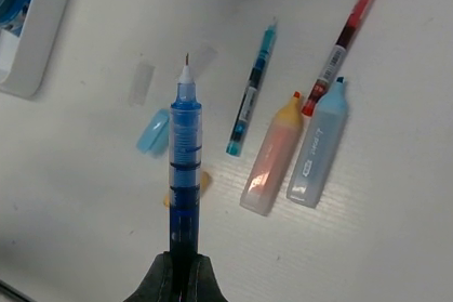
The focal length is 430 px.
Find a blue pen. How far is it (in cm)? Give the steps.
Pixel: (269, 37)
Opposite edges: (232, 155), (274, 22)
Size in the image = sqrt((274 - 232)^2 + (155 - 22)^2) = 139 px
Actual size: about 12.0 cm
Distance = focal length * actual size / size in the image = 430 * 12.0 / 139 = 37.1 cm
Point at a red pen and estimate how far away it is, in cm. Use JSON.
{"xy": [324, 80], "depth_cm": 33.3}
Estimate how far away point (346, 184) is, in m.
0.324
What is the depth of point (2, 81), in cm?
45.0
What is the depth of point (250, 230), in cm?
35.5
